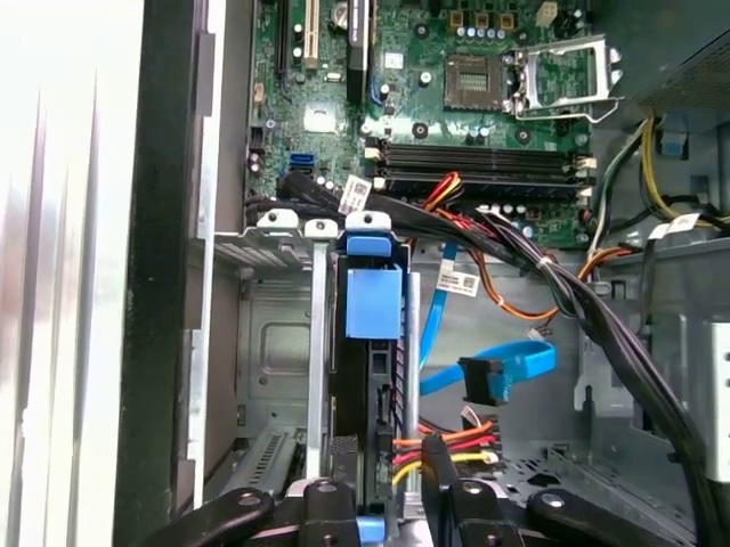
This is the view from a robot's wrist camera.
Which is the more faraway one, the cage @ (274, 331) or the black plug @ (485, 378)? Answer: The cage
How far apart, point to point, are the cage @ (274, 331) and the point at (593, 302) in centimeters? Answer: Approximately 20.2cm
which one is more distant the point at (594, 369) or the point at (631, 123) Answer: The point at (631, 123)
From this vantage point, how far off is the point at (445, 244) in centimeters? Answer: Approximately 26.9cm
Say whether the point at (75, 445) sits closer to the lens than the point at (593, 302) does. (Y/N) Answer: N
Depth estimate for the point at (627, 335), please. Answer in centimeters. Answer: Approximately 23.1cm
